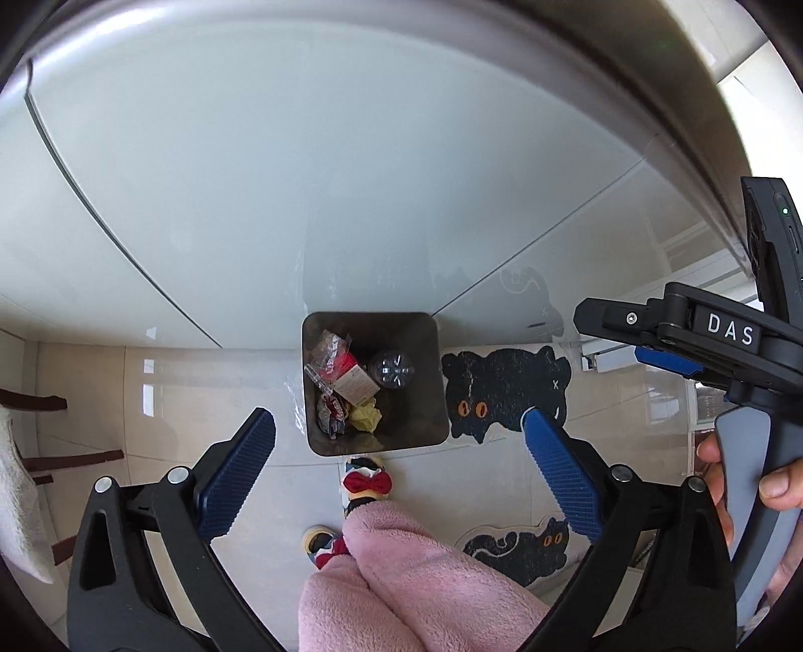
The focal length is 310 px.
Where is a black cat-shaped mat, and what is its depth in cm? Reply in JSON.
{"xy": [507, 389], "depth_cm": 90.8}
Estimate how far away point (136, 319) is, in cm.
37.7
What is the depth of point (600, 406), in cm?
103.5
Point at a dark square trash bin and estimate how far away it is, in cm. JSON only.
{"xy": [432, 401], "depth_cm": 46.3}
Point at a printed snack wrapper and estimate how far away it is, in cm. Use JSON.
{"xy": [332, 414], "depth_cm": 51.1}
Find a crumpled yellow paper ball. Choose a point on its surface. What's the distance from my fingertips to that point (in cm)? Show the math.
Where the fingertips would meet: at (401, 403), depth ≈ 13.1 cm
Crumpled yellow paper ball: at (365, 418), depth ≈ 55.0 cm
Ahead = object depth - fingertip depth = 55.0 - 13.1 = 41.9 cm
Right of the fingertips ≈ -6.7 cm
Down from the fingertips ≈ 14.1 cm
Total distance = √(ahead² + right² + down²) = √(41.9² + (-6.7)² + 14.1²) = 44.7 cm
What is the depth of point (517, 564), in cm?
75.9
